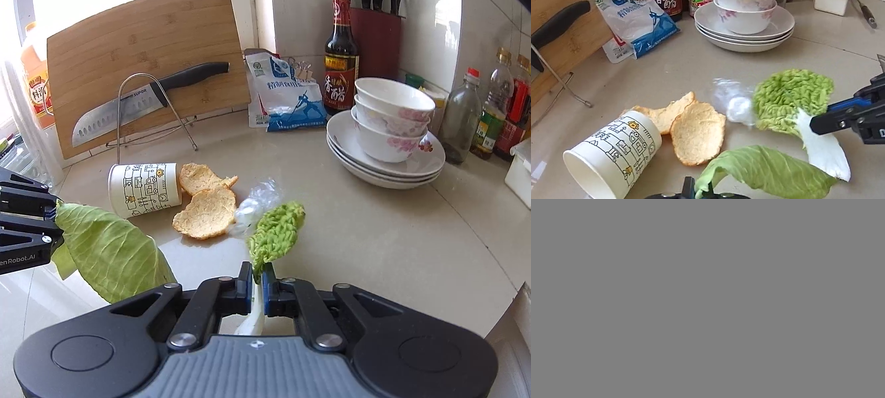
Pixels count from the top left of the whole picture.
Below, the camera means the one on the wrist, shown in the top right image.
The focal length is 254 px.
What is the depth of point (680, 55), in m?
0.42
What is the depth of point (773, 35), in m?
0.37
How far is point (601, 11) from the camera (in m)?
0.38
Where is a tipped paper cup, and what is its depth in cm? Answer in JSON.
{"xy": [615, 155], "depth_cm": 20.9}
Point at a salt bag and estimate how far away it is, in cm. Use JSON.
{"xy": [637, 20], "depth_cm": 40.9}
